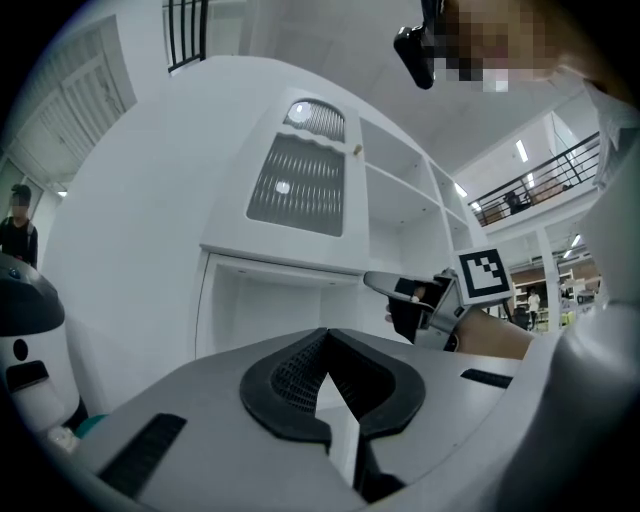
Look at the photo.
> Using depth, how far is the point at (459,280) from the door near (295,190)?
About 11.6 inches apart.
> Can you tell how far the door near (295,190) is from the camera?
Estimated at 11.0 inches.
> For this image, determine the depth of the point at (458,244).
Roughly 24.8 inches.
